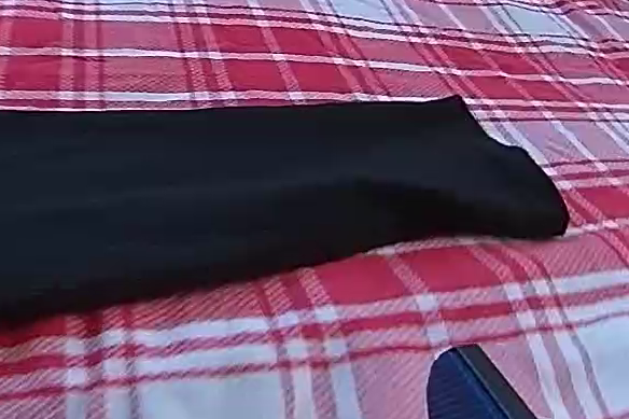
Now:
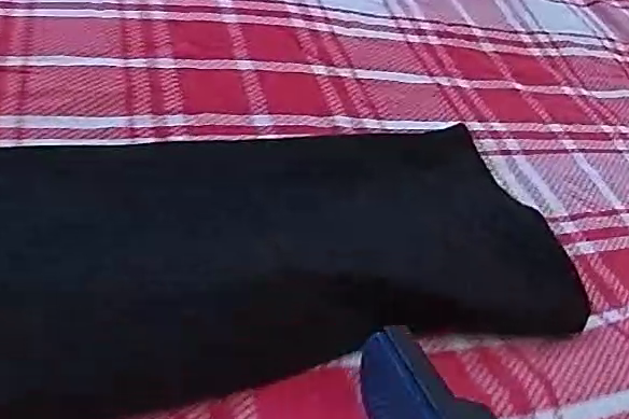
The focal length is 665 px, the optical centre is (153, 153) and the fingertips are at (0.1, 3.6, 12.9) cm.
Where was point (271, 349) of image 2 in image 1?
[321, 240]
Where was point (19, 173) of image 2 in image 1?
[107, 128]
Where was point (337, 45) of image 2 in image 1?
[352, 43]
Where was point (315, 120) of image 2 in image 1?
[338, 95]
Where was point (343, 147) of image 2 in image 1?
[362, 112]
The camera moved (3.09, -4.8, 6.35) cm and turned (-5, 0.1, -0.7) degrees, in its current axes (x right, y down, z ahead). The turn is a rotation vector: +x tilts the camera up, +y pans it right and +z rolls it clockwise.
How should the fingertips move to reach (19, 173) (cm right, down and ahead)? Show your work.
In image 1: (107, 128)
Lens distortion: small
With the camera's turn undone = (107, 128) rotated by (5, -0.1, 0.7) degrees = (106, 69)
Parallax in y = 69 - 173 = -104 px
Pixels from centre = 69 - 153 = -84 px
Depth = (focal length * move down - pixels from centre * move ahead) / parallax = (665 * (-4.8) - (-84) * 6.35) / (-104) = (-3192 - (-533.4)) / (-104) = -2658.6 / (-104) = 25.6 cm
Right of the camera = (x - centre x) * depth / focal length = (19 - 153) * 25.6 / 665 = -5.2 cm
Down from the camera = (y - centre y) * depth / focal length = (173 - 153) * 25.6 / 665 = 0.8 cm
Offset = (right, down, depth) - fingertips = (-5.2, 0.8, 25.6) - (0.1, 3.6, 12.9) = (-5.3, -2.8, 12.7) cm
Would the fingertips close on that exact spot? no
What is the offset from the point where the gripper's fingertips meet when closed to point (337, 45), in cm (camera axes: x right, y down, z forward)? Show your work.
In image 1: (352, 43)
Lens distortion: small
With the camera's turn undone = (352, 43) rotated by (5, -0.1, 0.7) degrees = (356, -15)
Parallax in y = -15 - 45 = -60 px
Pixels from centre = -15 - 153 = -168 px
Depth = (focal length * move down - pixels from centre * move ahead) / parallax = (665 * (-4.8) - (-168) * 6.35) / (-60) = (-3192 - (-1066.8)) / (-60) = -2125.2 / (-60) = 35.4 cm
Right of the camera ~ 10.2 cm
Down from the camera ~ -5.9 cm
Offset = (right, down, depth) - fingertips = (10.2, -5.9, 35.4) - (0.1, 3.6, 12.9) = (10.1, -9.5, 22.5) cm
Would the fingertips close on that exact spot? no
